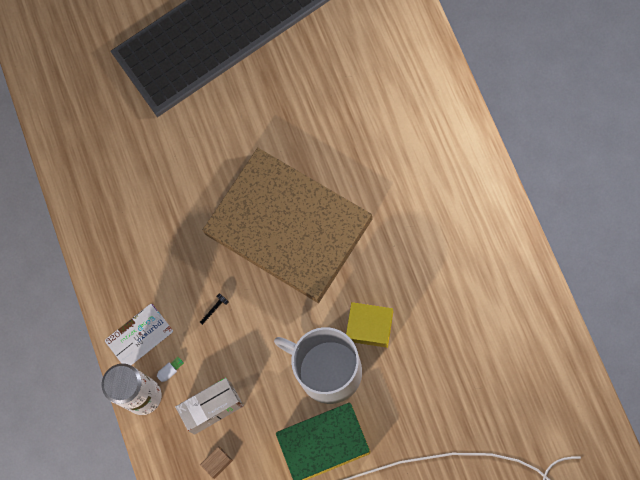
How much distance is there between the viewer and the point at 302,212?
66.89 inches

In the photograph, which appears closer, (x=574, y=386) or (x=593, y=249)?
(x=574, y=386)

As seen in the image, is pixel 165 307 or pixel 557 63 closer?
pixel 165 307

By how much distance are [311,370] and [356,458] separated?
0.457ft

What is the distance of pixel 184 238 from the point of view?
1733 millimetres

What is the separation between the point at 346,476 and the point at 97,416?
86.1 cm

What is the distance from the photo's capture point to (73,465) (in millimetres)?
2323

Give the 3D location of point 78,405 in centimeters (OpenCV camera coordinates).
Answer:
(-47.9, 32.8, 235.3)

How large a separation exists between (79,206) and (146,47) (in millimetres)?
262

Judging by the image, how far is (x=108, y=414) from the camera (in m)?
2.34

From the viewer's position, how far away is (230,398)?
63.61 inches

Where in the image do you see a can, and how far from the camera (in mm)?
[131,389], 1545 mm

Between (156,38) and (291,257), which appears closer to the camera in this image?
(291,257)

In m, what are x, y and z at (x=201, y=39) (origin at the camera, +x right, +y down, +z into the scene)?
(-0.179, -0.304, 1.798)

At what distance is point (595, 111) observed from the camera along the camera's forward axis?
242.4cm

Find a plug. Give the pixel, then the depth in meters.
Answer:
[169,369], 1.672 meters

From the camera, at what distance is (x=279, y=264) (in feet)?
5.52

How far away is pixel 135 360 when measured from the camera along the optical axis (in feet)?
5.55

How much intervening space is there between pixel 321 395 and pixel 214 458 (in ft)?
0.60
